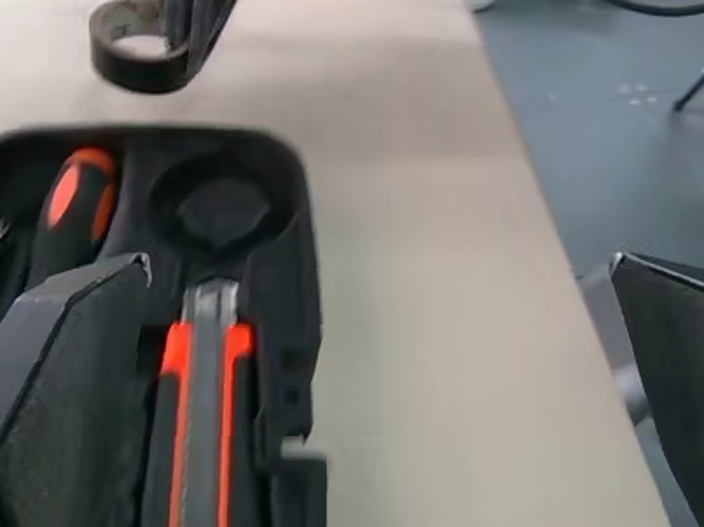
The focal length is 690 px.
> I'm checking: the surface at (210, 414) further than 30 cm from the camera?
No.
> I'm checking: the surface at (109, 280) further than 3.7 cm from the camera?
Yes.
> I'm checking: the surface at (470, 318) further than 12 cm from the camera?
Yes.
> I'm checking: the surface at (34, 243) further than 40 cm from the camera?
No.
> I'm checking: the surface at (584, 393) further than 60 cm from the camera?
No.
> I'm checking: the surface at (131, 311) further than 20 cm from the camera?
No.
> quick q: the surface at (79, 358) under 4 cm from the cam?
No.
